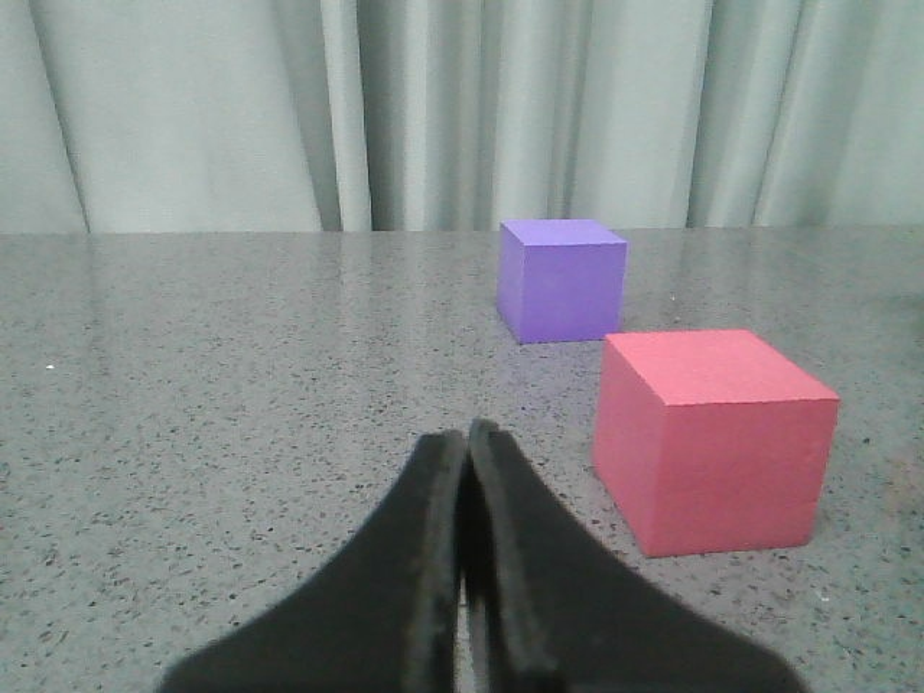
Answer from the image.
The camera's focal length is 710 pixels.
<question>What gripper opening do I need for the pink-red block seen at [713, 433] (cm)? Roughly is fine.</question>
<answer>8 cm</answer>
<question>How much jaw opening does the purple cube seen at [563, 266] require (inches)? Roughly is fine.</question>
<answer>3 in</answer>
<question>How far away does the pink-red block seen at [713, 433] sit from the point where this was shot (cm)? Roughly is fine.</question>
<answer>23 cm</answer>
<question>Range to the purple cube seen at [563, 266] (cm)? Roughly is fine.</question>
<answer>40 cm</answer>
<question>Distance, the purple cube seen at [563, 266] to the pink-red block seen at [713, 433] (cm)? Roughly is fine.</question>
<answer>18 cm</answer>
